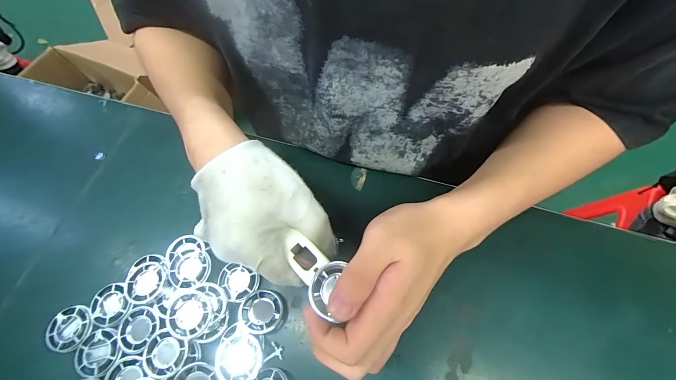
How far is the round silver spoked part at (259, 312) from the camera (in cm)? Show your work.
Edges: (238, 312), (286, 312)
True size ≈ 4.5 cm
Size in pixels = 286 − 238 = 48 px
Focal length ≈ 300 px
Depth = focal length × true size / size in pixels = 300 × 4.5 / 48 = 28.1 cm
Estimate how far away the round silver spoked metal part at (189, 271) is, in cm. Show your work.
Edges: (168, 269), (210, 269)
True size ≈ 4.0 cm
Size in pixels = 210 − 168 = 42 px
Depth = focal length × true size / size in pixels = 300 × 4.0 / 42 = 28.6 cm
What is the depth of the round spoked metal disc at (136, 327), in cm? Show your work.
Edges: (153, 308), (121, 349)
True size ≈ 4.7 cm
Size in pixels = √((153 − 121)² + (349 − 308)²) = 52 px
Depth = focal length × true size / size in pixels = 300 × 4.7 / 52 = 27.1 cm
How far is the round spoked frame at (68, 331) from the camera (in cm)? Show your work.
Edges: (68, 307), (68, 352)
True size ≈ 4.3 cm
Size in pixels = 352 − 307 = 45 px
Depth = focal length × true size / size in pixels = 300 × 4.3 / 45 = 28.7 cm
